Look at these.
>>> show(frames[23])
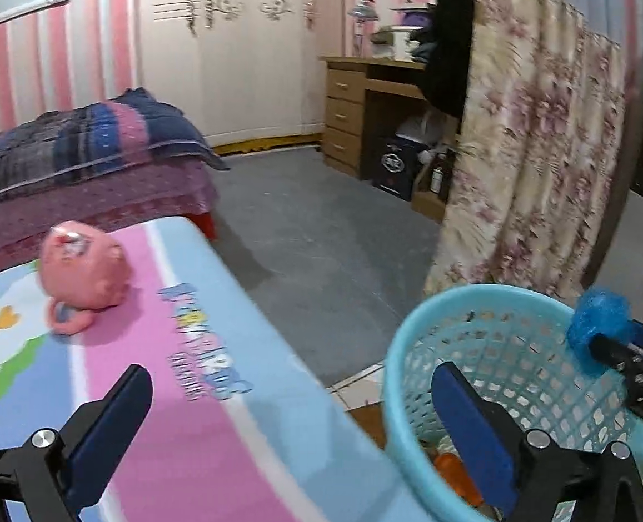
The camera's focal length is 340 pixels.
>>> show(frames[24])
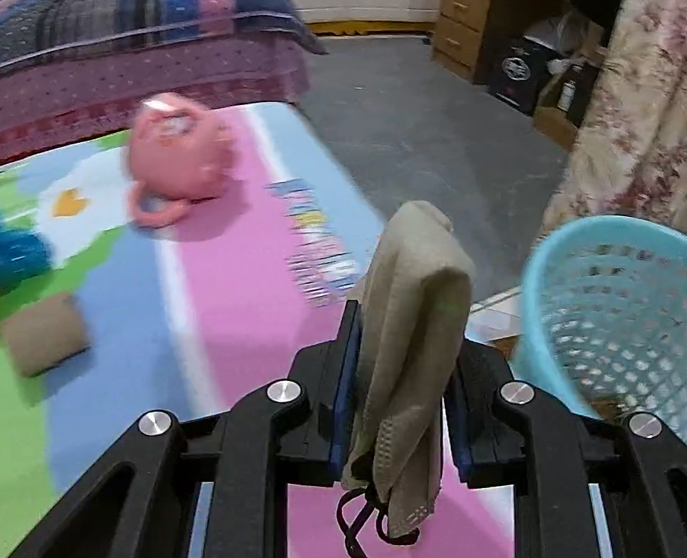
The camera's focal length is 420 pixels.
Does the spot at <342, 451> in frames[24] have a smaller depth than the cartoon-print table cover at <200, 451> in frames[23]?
yep
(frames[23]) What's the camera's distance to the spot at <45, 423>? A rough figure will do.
16 cm
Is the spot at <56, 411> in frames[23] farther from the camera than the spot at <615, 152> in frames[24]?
nope
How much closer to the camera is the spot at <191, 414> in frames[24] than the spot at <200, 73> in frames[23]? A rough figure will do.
178 cm
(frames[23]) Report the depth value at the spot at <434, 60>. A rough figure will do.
120 cm
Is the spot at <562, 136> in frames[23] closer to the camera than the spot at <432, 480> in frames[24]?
nope
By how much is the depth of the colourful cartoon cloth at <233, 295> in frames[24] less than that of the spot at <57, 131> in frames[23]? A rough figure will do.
62 cm
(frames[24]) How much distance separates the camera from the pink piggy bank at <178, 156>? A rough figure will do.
28 cm
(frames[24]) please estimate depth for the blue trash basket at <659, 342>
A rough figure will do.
35 cm
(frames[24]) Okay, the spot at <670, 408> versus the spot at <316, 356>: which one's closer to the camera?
the spot at <316, 356>
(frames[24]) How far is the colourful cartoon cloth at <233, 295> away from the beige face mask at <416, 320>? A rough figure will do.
20 cm
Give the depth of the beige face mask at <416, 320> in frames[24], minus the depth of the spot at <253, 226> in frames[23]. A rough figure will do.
-140 cm
